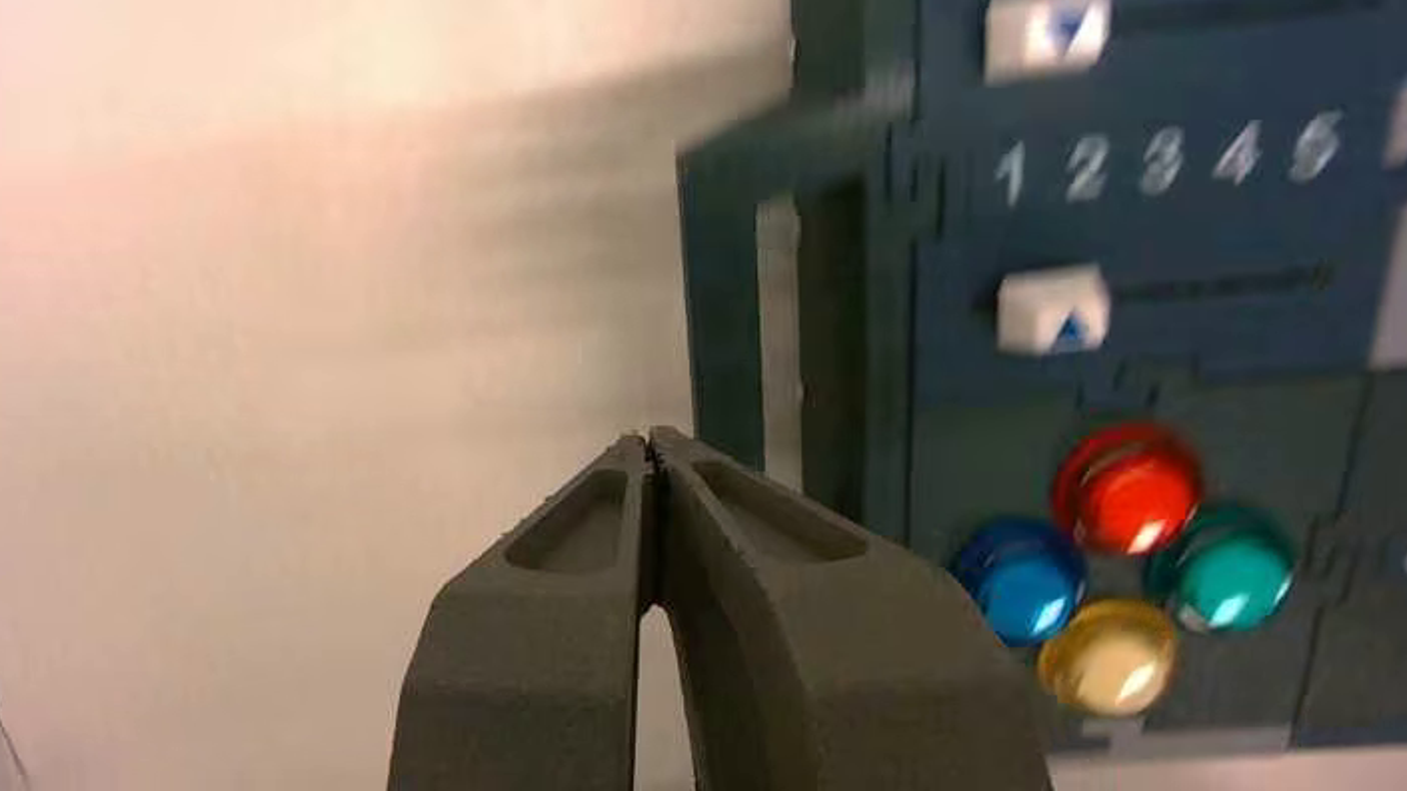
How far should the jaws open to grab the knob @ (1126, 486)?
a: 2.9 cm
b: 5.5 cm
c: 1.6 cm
a
